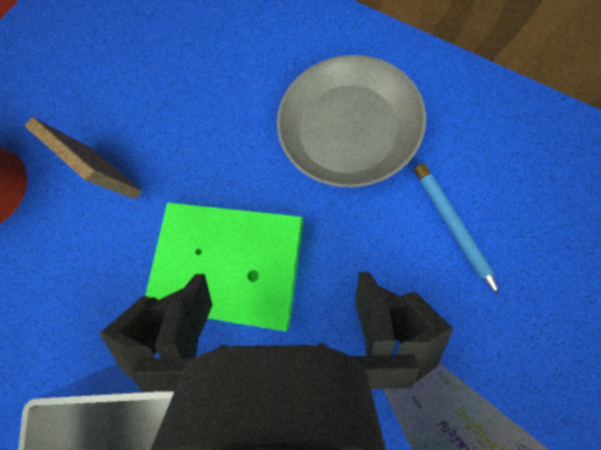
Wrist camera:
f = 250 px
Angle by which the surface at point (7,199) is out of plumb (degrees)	8°
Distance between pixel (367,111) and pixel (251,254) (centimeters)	14.8 centimeters
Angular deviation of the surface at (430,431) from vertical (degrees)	0°
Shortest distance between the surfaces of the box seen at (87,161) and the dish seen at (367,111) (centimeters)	12.7 centimeters
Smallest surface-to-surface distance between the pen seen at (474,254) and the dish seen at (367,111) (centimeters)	1.1 centimeters
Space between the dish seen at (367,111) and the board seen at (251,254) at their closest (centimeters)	2.9 centimeters
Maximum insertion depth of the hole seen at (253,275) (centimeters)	0.7 centimeters
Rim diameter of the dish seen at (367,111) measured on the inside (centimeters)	10.7 centimeters
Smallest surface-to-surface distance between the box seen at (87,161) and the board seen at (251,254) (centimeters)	3.6 centimeters
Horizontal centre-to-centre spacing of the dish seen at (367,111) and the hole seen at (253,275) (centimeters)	13.8 centimeters
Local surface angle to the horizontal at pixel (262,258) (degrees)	0°
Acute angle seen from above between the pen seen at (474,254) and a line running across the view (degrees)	65°
